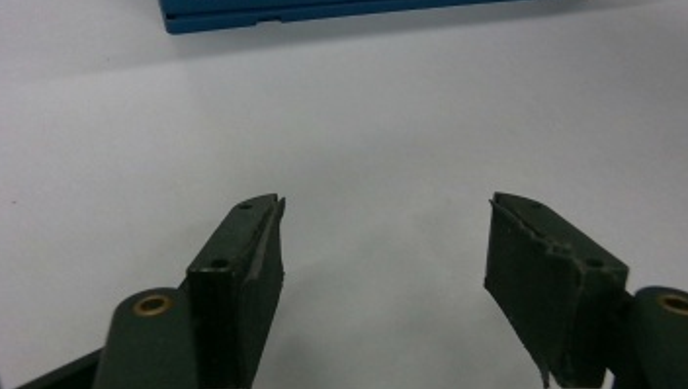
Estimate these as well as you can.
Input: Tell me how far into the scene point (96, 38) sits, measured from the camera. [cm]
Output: 17.2cm.
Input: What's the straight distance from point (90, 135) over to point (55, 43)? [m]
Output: 0.056m.
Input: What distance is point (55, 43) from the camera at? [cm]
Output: 16.6cm.
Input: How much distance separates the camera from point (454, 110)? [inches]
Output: 6.8in.
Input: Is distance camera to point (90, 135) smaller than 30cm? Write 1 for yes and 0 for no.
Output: 1
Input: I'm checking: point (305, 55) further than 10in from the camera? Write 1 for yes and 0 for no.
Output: 0
